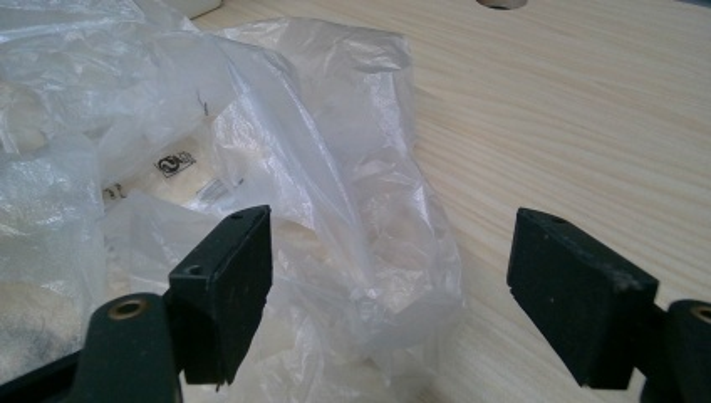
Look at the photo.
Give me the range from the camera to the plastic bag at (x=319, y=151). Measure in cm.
16.0
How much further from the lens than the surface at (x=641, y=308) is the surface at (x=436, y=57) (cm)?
22.9
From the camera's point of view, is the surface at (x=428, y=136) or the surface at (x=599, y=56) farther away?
surface at (x=599, y=56)
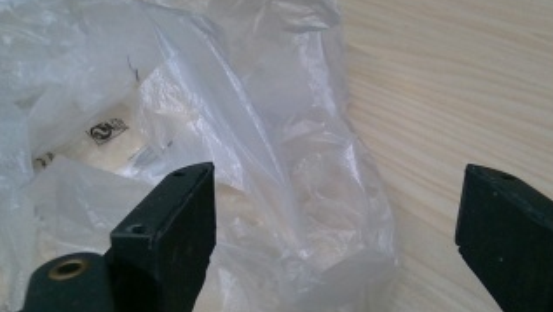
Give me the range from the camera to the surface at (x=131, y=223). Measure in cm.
7.0
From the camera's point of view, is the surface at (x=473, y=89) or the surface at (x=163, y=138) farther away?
surface at (x=473, y=89)
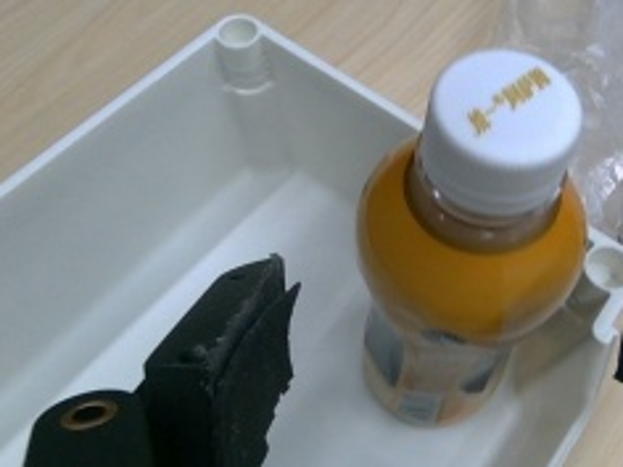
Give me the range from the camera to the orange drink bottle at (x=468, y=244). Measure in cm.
12.0
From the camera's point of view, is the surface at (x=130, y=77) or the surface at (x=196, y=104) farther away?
surface at (x=130, y=77)
